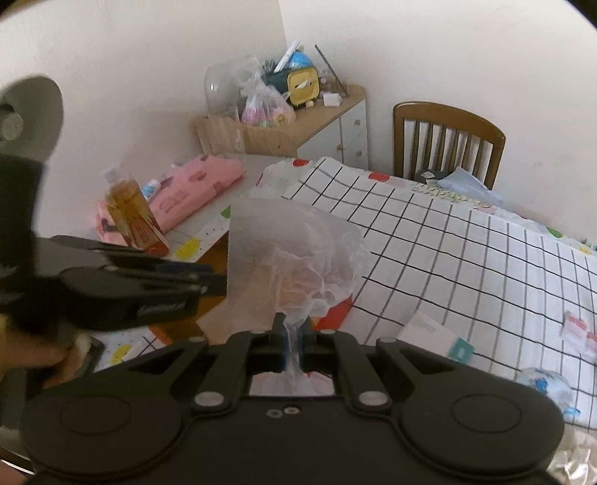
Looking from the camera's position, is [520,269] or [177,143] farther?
[177,143]

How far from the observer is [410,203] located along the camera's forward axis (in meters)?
0.453

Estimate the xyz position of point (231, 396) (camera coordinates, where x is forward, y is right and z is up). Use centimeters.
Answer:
(5.7, -1.4, -3.2)

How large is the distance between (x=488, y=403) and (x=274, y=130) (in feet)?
2.237

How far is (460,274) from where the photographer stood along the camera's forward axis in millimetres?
334

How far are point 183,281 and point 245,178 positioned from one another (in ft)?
1.540

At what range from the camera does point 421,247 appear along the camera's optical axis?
0.381 metres

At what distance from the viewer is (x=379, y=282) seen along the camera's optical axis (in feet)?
1.153

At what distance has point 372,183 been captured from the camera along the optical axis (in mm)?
511

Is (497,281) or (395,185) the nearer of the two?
(497,281)

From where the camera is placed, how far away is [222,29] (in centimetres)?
68.2

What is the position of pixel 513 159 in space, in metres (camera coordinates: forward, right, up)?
(0.796, 0.877, 0.380)

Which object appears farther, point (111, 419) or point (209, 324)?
point (209, 324)

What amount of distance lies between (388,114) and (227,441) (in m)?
1.208

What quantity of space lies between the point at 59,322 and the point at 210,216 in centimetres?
43.3

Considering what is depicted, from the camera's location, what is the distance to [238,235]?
16.9 cm

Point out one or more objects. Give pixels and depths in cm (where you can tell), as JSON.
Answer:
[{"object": "white carton", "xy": [437, 336], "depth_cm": 26.1}, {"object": "crumpled wrapper", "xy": [545, 381]}, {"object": "translucent white plastic bag", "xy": [299, 254], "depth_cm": 15.9}]

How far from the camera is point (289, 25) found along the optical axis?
2.930ft
